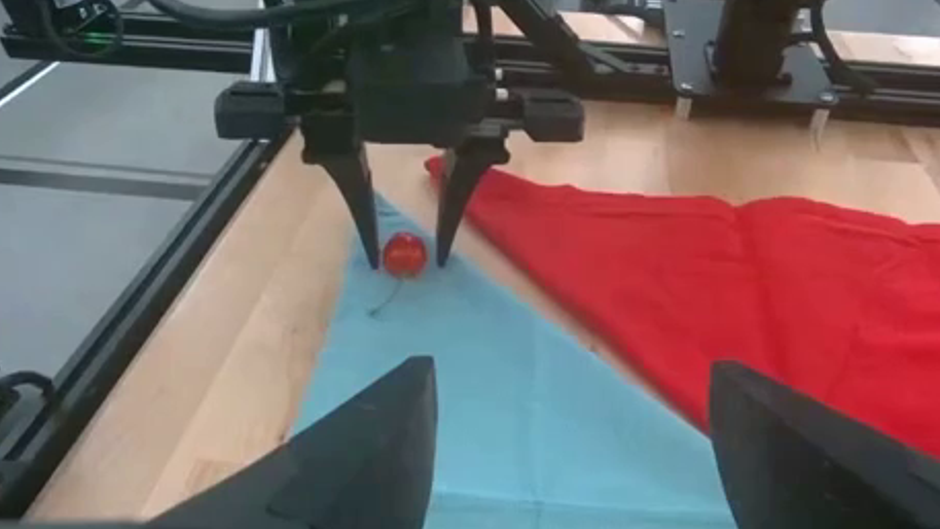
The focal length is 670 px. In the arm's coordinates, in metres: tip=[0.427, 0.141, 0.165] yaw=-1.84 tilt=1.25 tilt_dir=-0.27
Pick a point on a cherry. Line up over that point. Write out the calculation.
Cherry: pixel (402, 252)
Where the gripper would land: below the picture
Offset right in the picture: about -0.071 m
Offset up in the picture: about 0.232 m
Picture right, in the arm's axes = (cos(yaw), sin(yaw)) = (cos(-1.84), sin(-1.84)) = (-0.266, -0.964)
Picture up, in the arm's axes = (-sin(yaw), cos(yaw)) = (0.964, -0.266)
Move = offset right * picture right + offset up * picture up = -0.071 * (-0.266, -0.964) + 0.232 * (0.964, -0.266) = (0.243, 0.007) m
Goal = tip + move = (0.427, 0.141) + (0.243, 0.007) = (0.670, 0.148) m
Distance to move = sqrt(0.243^2 + 0.007^2) = 0.243 m
Already lined up (within 0.02 m)? 0.243 >= 0.02, so no
